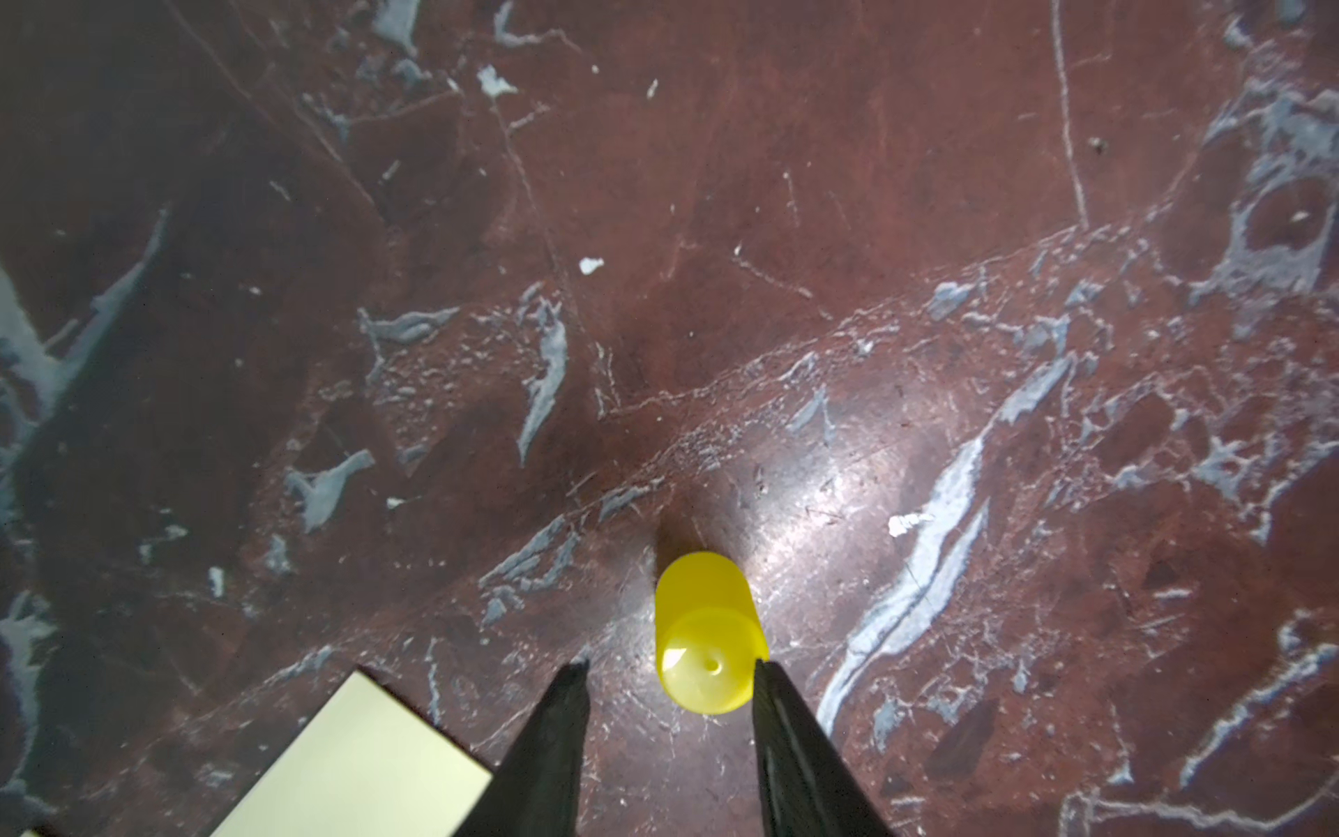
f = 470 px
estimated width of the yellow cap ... 2.3 cm
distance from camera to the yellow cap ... 10.1 cm
